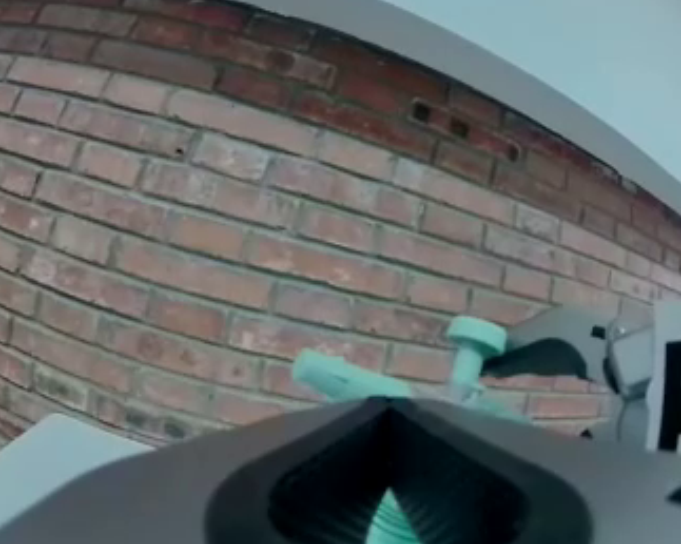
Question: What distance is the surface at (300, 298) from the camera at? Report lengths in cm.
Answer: 46.7 cm

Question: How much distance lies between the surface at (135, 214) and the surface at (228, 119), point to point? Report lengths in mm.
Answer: 193 mm

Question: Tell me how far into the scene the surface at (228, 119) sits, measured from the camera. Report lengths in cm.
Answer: 44.2 cm

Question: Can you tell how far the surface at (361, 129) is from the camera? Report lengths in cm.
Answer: 47.0 cm

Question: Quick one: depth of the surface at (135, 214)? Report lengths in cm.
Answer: 42.9 cm

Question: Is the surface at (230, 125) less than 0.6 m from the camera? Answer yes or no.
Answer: Yes

